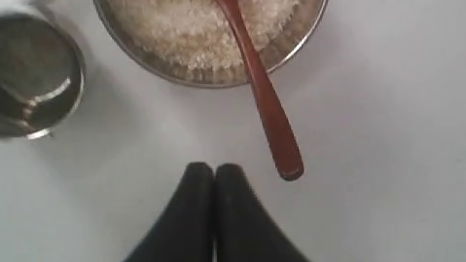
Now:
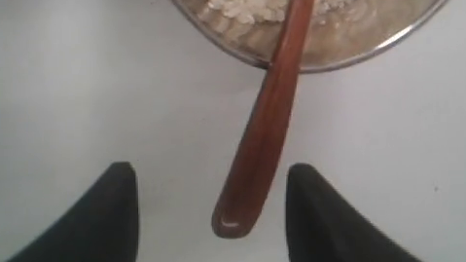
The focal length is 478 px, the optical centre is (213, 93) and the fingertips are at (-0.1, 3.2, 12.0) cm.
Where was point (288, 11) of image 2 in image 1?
[241, 49]
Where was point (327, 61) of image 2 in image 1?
[293, 49]
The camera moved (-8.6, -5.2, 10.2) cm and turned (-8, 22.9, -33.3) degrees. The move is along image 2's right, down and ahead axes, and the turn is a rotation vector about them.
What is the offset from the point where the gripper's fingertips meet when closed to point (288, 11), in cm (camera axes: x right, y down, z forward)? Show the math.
In image 1: (241, 49)
Lens distortion: small
With the camera's turn undone = (241, 49) rotated by (8, -22.9, 33.3) degrees = (95, -53)
Disparity in x = 95 - 288 = -193 px
Pixels from centre = 95 - 213 = -118 px
Depth = (focal length * move right - pixels from centre * move ahead) / disparity = (478 * (-8.6) - (-118) * 10.2) / (-193) = (-4110.8 - (-1203.6)) / (-193) = -2907.2 / (-193) = 15.1 cm
Right of the camera = (x - centre x) * depth / focal length = (288 - 213) * 15.1 / 478 = 2.4 cm
Down from the camera = (y - centre y) * depth / focal length = (11 - 93) * 15.1 / 478 = -2.6 cm
Offset = (right, down, depth) - fingertips = (2.4, -2.6, 15.1) - (-0.1, 3.2, 12.0) = (2.5, -5.8, 3.1) cm
Between the fingers? no
